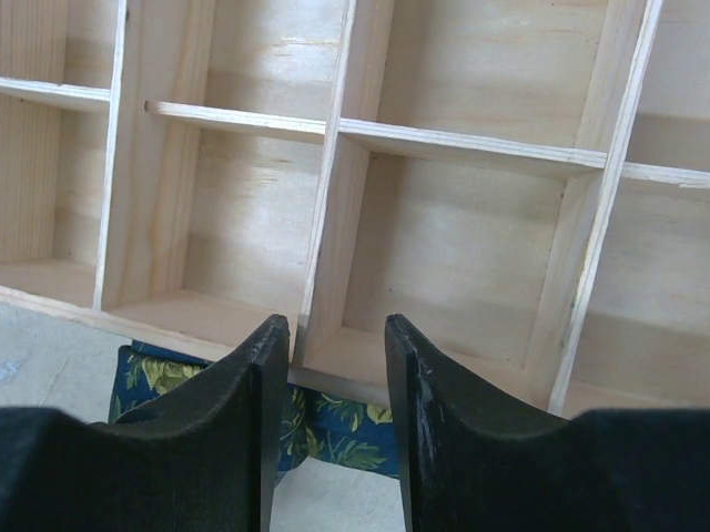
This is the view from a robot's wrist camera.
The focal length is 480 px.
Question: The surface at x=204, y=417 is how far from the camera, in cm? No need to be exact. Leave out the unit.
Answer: 7

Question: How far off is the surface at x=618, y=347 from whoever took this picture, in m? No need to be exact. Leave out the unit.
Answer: 0.18

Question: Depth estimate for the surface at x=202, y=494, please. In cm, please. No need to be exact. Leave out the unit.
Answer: 6

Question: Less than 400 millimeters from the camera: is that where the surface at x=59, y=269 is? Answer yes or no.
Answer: Yes.

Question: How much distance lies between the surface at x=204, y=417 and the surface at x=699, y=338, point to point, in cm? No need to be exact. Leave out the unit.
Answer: 17

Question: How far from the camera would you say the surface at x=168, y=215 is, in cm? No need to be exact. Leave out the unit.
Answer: 19

